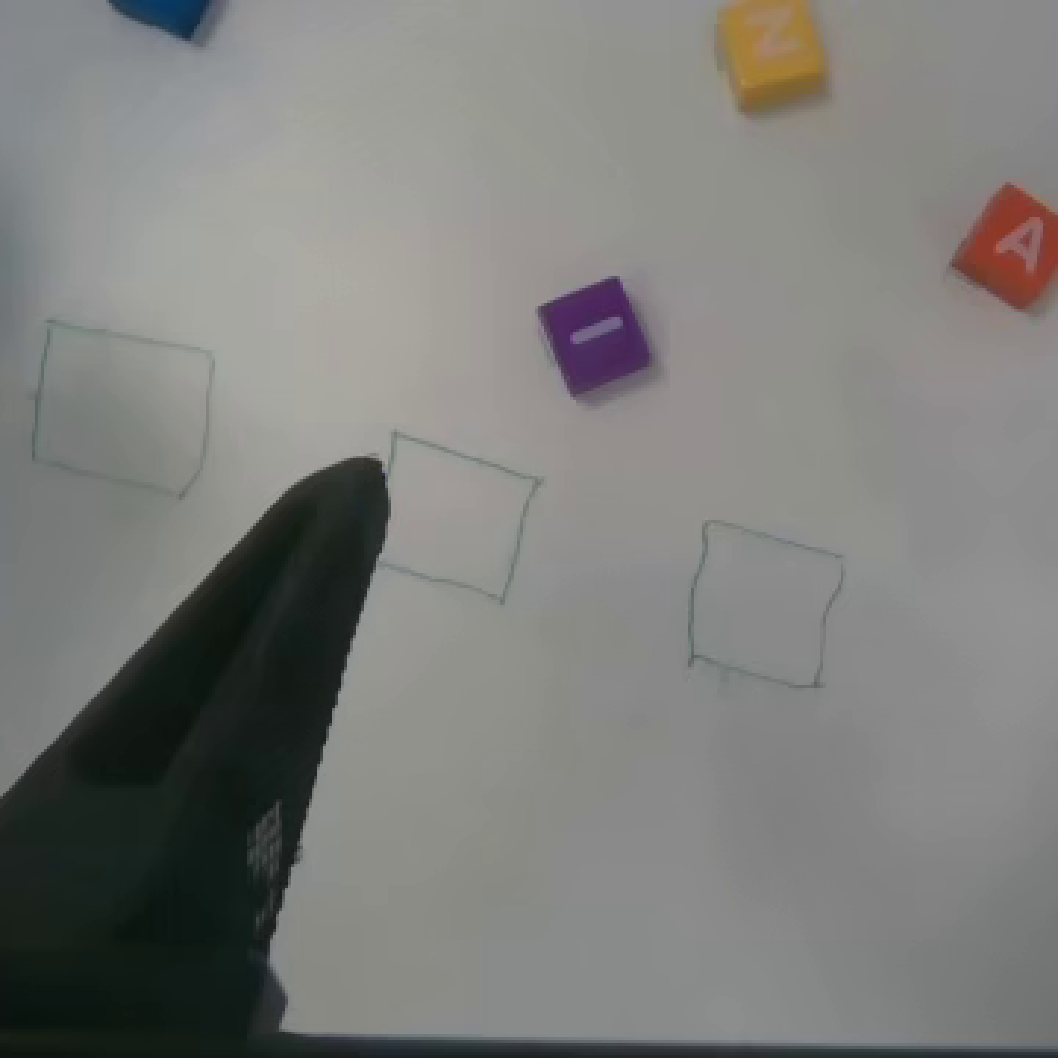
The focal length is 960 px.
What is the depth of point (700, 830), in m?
0.326
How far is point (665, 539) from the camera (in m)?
0.329
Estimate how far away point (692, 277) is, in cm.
33.2
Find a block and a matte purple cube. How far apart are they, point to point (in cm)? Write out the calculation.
Block: pixel (1012, 251), depth ≈ 32.1 cm
Matte purple cube: pixel (589, 321), depth ≈ 31.4 cm
Difference in the image plane ≈ 14.4 cm
Depth difference = 32.1 − 31.4 = 0.7 cm
Straight-line distance = √(difference in the image plane² + depth difference²) = √(14.4² + 0.7²) = 14.4 cm
